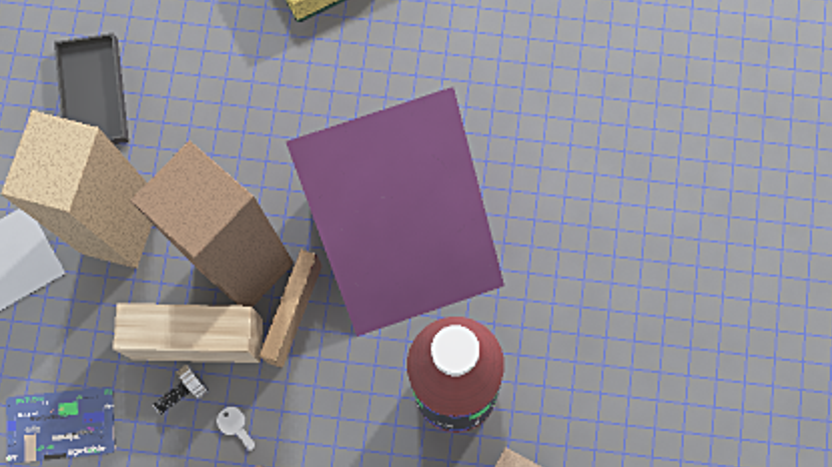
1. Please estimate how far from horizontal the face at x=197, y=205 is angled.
0°
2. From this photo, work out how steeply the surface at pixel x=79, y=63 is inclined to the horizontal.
0°
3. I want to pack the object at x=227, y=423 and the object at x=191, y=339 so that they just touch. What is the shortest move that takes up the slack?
0.037 m
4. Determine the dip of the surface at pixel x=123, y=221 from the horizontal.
90°
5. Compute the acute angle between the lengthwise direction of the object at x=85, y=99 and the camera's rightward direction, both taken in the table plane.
81°
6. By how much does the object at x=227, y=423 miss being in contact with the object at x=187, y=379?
0.019 m
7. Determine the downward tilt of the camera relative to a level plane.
74°
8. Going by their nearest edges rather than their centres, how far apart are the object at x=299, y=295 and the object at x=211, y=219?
0.009 m
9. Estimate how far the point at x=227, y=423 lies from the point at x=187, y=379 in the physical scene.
0.049 m
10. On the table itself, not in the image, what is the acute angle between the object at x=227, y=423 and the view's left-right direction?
52°
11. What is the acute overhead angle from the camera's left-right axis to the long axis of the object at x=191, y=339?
2°
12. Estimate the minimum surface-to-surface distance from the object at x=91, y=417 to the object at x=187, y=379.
0.038 m
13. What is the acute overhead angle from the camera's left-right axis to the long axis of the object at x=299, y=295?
70°
